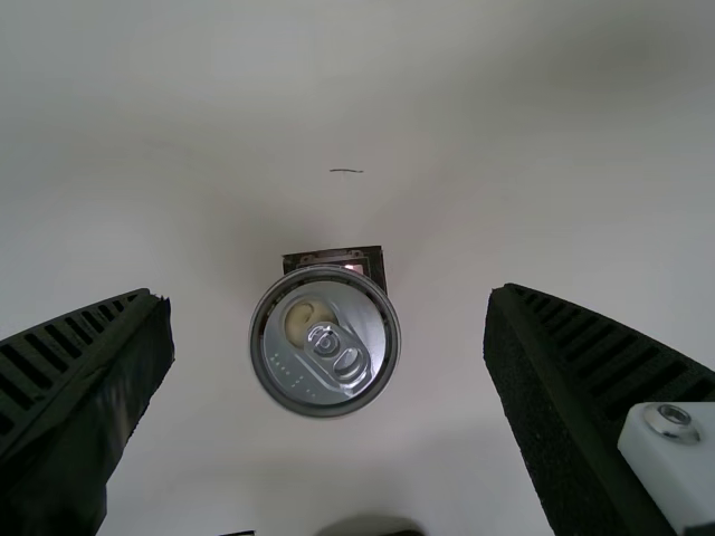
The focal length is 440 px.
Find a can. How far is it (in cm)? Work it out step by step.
Position in the image: (324, 337)
Endpoints: (249, 341), (400, 341)
Size in the image = 400 - 249 = 151 px
Physical size ≈ 5.5 cm
Depth = focal length * physical size / size in the image = 440 * 5.5 / 151 = 16.0 cm
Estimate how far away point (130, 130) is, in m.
0.307
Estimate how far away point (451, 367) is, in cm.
30.8
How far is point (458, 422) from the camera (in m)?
0.306
